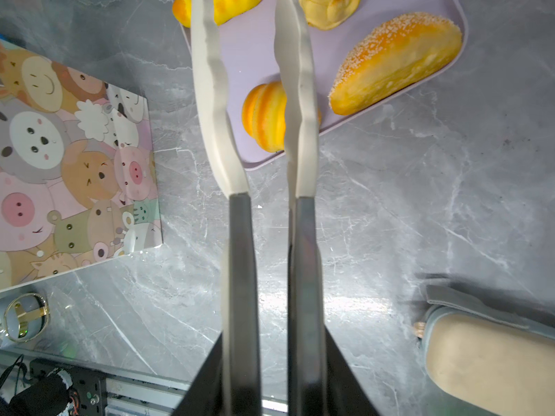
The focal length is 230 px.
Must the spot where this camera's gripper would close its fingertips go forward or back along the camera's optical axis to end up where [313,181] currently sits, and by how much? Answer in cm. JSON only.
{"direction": "back", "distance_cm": 1.9}

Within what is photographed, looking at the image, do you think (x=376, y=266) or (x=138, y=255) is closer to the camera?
(x=376, y=266)

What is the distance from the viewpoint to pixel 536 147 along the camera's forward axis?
0.689 ft

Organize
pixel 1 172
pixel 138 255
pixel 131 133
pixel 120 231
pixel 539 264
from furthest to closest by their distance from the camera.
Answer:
1. pixel 138 255
2. pixel 131 133
3. pixel 120 231
4. pixel 539 264
5. pixel 1 172

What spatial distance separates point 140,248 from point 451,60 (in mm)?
395

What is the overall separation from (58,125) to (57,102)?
2.4 centimetres

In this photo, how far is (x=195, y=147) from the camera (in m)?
0.323

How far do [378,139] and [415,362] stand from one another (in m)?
0.224

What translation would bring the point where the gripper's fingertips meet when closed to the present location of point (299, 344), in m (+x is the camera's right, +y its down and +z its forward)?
(0.008, -0.014, -0.033)

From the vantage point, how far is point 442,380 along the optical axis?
20.8cm

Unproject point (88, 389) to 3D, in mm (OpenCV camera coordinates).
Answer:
(-324, 289, 403)

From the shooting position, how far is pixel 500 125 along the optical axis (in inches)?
8.55

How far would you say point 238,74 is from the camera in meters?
0.293

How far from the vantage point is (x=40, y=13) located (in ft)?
1.353

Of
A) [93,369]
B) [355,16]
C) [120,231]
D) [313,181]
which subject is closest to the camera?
[313,181]

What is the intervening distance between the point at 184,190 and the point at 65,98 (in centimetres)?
15.7

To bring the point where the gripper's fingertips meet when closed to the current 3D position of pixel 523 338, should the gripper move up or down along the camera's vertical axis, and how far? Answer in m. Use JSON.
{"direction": "down", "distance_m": 0.049}

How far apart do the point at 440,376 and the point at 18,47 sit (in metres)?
0.477

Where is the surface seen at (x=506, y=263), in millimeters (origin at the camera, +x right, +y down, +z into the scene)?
(213, 48, 222)

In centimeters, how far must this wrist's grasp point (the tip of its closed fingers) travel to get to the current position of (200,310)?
27.7

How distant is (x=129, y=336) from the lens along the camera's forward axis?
383 mm

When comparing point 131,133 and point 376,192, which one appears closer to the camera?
point 376,192

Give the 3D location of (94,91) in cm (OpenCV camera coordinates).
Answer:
(-22.3, -13.3, 27.6)

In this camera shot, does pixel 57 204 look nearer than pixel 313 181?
No

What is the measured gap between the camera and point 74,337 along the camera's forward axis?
0.427 m

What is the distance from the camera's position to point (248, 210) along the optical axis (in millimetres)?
72
